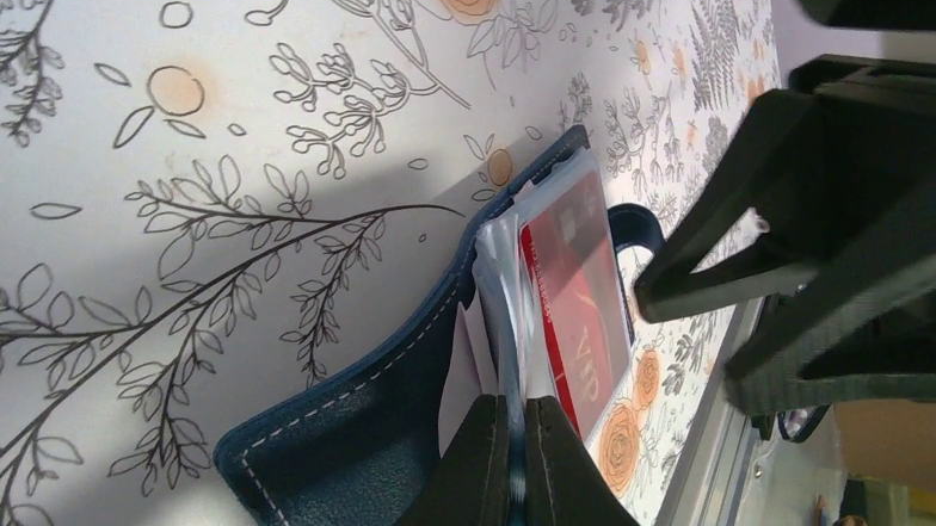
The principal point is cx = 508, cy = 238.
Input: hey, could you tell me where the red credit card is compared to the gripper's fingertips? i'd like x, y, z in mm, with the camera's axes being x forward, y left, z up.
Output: (74, -18, 29)
